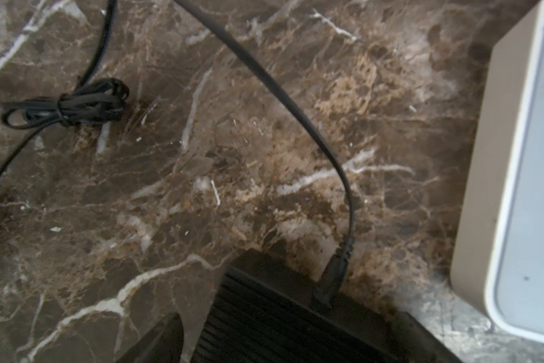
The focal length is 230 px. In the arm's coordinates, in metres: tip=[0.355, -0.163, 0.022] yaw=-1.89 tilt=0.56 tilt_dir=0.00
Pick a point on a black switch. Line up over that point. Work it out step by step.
Black switch: pixel (293, 356)
Spot straight below the gripper: (285, 329)
Offset right in the image ≈ 0.005 m
Offset up in the image ≈ -0.003 m
Image right, in the arm's axes = (cos(yaw), sin(yaw)) = (cos(-1.89), sin(-1.89)) = (-0.314, -0.949)
Image up, in the arm's axes = (-sin(yaw), cos(yaw)) = (0.949, -0.314)
Move = offset right · image right + offset up · image up = 0.005 · (-0.314, -0.949) + (-0.003) · (0.949, -0.314) = (-0.004, -0.004) m
New position = tip + move = (0.355, -0.163) + (-0.004, -0.004) = (0.351, -0.167) m
Distance to move = √((-0.004)² + (-0.004)²) = 0.006 m
Lined up before the move (within 0.02 m)? 0.006 < 0.02, so yes
